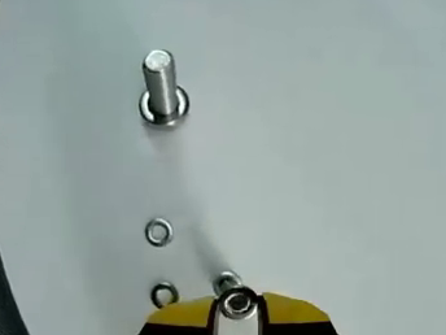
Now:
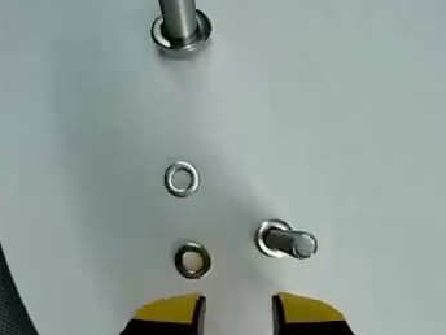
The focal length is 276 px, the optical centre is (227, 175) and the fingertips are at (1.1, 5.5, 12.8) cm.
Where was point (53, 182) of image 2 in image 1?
[52, 225]
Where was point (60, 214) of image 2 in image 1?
[57, 252]
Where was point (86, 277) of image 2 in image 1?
[78, 304]
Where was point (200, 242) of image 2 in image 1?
[171, 282]
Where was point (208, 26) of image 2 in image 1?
[187, 104]
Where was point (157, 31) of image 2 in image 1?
[144, 105]
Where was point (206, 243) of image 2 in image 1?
[176, 283]
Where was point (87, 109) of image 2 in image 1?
[81, 167]
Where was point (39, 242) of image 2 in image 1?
[39, 271]
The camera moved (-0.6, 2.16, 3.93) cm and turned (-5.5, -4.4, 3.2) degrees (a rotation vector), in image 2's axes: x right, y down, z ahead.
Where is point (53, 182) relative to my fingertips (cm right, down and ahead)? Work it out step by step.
In image 1: (52, 225)
Lens distortion: too large to triangulate
Estimated depth ≈ 14.4 cm
Right of the camera ≈ -10.6 cm
Down from the camera ≈ 0.4 cm
From the fingertips = (right, down, depth) - fingertips = (-10.6, 0.4, 14.4) - (1.1, 5.5, 12.8) = (-11.7, -5.1, 1.6) cm
Would the fingertips close on that exact spot? no
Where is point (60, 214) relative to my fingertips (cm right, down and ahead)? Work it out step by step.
In image 1: (57, 252)
Lens distortion: too large to triangulate
Estimated depth ≈ 14.1 cm
Right of the camera ≈ -10.0 cm
Down from the camera ≈ 2.4 cm
From the fingertips = (right, down, depth) - fingertips = (-10.0, 2.4, 14.1) - (1.1, 5.5, 12.8) = (-11.1, -3.1, 1.3) cm
Would the fingertips close on that exact spot? no
